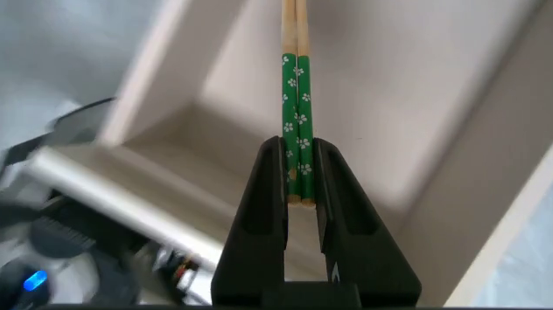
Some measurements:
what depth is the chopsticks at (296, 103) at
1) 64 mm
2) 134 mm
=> 2
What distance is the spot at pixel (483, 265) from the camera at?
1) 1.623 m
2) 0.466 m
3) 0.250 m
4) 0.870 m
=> 3
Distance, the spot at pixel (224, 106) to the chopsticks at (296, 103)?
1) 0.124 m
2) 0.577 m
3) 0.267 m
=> 3
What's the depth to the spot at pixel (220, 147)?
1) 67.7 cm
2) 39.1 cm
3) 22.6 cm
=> 2
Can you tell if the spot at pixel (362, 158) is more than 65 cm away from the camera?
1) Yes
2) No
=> 2
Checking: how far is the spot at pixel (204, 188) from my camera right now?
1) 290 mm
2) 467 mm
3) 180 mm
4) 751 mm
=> 1
